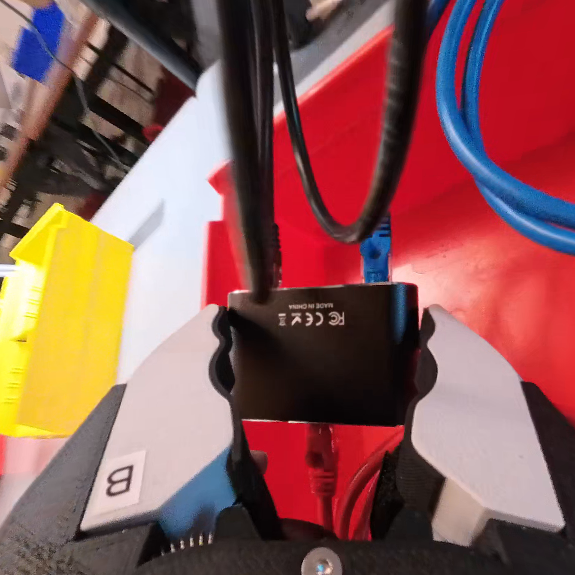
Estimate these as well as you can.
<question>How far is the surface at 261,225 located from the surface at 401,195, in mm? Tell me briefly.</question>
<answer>164 millimeters</answer>
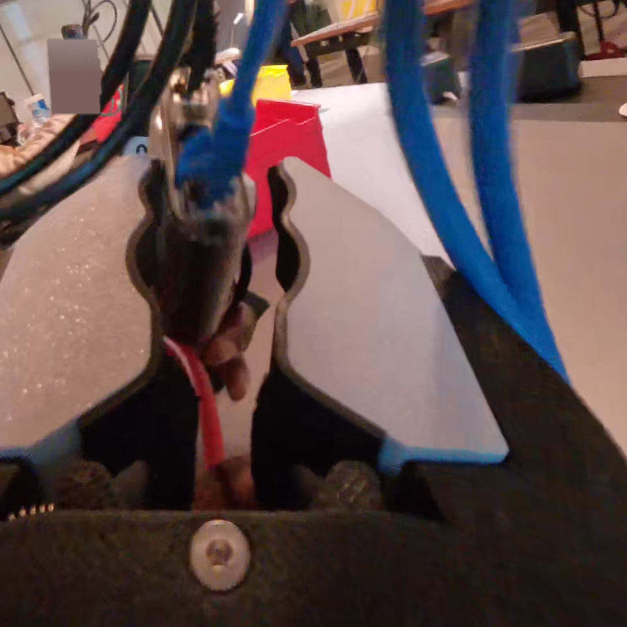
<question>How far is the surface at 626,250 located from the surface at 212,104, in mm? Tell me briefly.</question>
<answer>300 millimeters</answer>
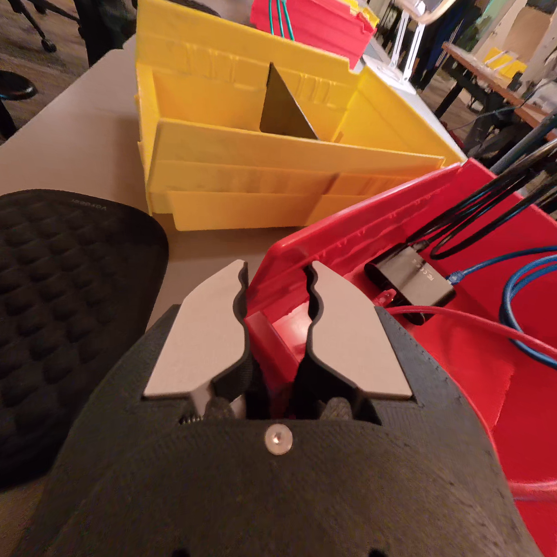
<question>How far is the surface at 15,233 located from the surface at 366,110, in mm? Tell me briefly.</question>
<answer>408 millimeters</answer>
